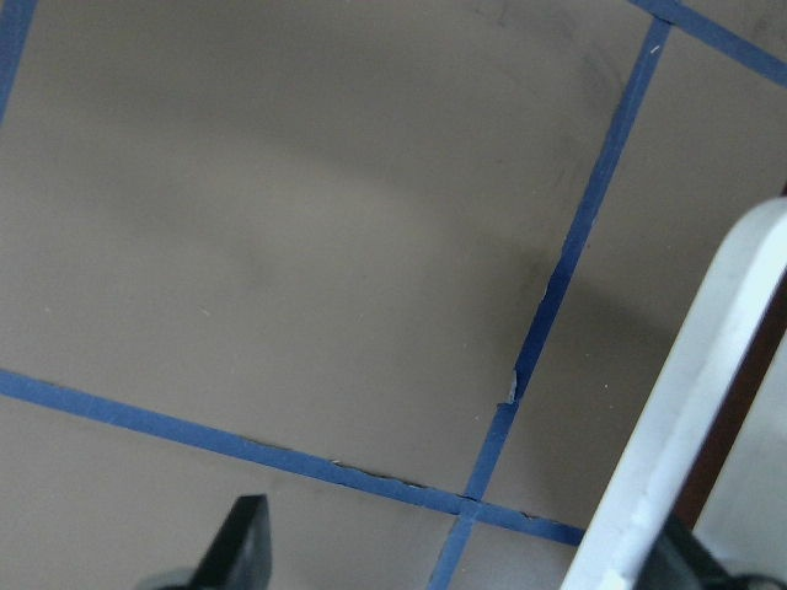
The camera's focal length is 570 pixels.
end effector lateral offset to the handle seen at x=701, y=393	5.3 centimetres to the right
